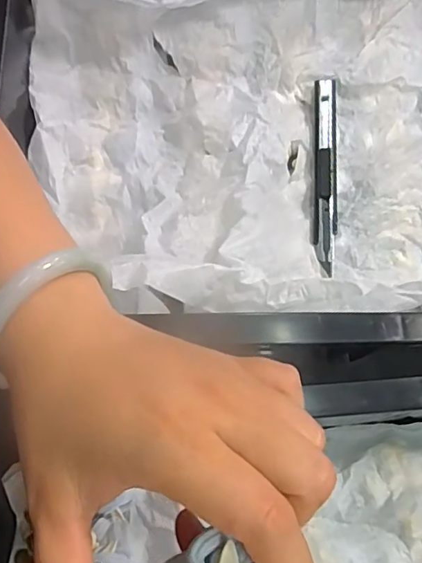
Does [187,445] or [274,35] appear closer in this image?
[187,445]

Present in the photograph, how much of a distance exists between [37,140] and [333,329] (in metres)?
0.218

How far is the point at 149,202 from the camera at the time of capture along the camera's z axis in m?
0.335

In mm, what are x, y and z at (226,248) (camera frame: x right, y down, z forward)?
(9, -18, 308)

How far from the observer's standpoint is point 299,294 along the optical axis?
0.296 meters

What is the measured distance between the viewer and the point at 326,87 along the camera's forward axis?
0.371 m

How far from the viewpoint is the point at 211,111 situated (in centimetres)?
36.0

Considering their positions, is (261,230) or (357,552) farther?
(261,230)

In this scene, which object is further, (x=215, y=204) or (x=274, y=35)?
(x=274, y=35)

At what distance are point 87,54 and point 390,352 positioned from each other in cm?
27.9

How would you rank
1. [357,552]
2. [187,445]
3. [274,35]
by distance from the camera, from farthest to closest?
[274,35] > [357,552] > [187,445]

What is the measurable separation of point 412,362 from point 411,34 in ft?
0.845

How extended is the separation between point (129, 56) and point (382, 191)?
197 millimetres

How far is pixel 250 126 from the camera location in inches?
13.65

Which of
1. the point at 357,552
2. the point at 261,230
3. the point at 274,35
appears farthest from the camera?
the point at 274,35

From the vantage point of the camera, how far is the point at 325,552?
10.96 inches

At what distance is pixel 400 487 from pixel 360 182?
0.633ft

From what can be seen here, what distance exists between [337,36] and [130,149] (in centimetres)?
17.5

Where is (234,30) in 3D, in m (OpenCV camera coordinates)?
(0.016, -0.173, 0.375)

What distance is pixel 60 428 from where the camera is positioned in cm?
15.8

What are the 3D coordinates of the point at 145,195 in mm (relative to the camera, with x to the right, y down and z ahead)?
(-43, -54, 338)

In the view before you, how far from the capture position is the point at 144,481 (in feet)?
0.482

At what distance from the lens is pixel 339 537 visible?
286mm
